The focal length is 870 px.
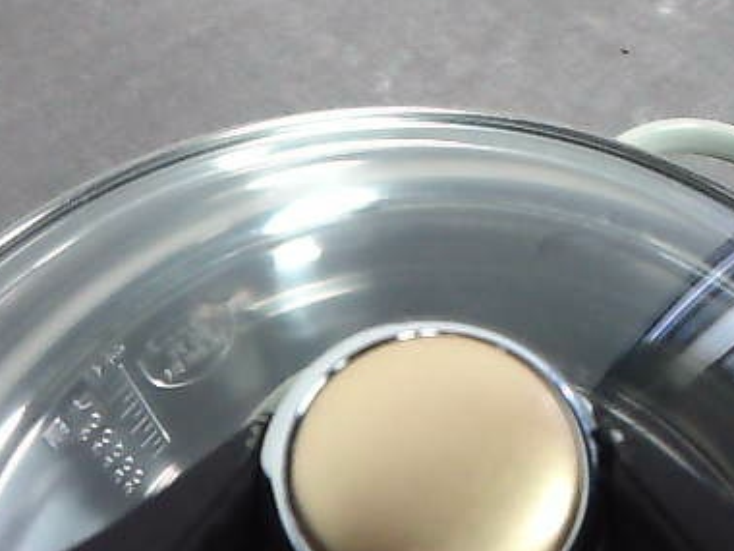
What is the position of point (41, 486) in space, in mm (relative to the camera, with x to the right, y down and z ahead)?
(-58, 38, 163)

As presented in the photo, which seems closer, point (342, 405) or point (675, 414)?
point (342, 405)

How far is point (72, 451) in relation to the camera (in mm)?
166

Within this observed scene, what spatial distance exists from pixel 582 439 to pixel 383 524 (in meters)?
0.03

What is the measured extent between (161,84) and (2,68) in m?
0.09

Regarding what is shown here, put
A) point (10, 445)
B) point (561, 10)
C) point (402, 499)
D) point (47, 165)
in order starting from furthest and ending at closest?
point (561, 10)
point (47, 165)
point (10, 445)
point (402, 499)

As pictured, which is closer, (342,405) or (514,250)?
(342,405)

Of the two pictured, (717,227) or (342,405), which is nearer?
(342,405)

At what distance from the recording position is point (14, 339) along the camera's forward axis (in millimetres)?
163

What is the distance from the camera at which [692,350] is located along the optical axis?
0.16 m

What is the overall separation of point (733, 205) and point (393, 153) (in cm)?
6.7

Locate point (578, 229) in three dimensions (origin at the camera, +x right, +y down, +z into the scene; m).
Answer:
(0.042, -0.009, 0.171)

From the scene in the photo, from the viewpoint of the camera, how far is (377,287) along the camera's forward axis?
17.8 centimetres

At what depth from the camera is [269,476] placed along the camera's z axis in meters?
0.11

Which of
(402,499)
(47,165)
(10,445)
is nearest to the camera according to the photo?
(402,499)

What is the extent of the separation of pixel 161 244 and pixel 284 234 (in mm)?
24

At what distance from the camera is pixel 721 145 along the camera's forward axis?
0.798 ft

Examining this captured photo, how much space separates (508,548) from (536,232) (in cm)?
8.6

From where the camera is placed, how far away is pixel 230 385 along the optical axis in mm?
175

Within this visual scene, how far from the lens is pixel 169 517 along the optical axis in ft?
0.32

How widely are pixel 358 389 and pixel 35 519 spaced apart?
0.268 feet

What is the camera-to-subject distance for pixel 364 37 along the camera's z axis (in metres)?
0.46

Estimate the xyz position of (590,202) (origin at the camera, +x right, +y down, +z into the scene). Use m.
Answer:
(0.044, -0.015, 0.171)
